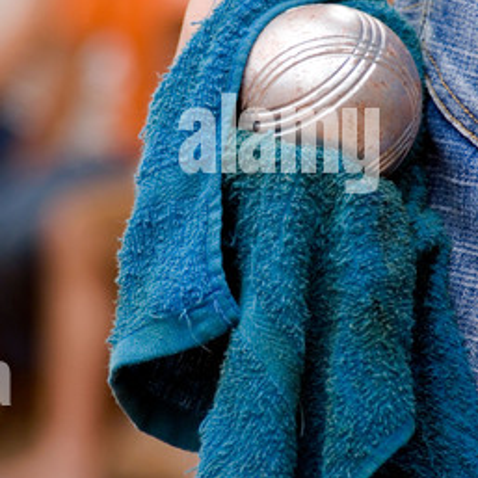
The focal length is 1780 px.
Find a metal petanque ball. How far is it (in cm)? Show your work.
Pixel: (333, 80)
Edge pixels: (250, 53), (421, 112)
Size in pixels = sqrt((421 - 250)**2 + (112 - 53)**2) = 181 px
Real size ~ 7.4 cm
Distance from the camera = focal length * real size / size in pixels = 1780 * 7.4 / 181 = 72.8 cm
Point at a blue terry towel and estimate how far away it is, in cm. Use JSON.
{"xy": [300, 324], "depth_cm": 70.6}
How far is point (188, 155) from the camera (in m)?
0.733
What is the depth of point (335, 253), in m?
0.716
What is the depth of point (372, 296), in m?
0.711
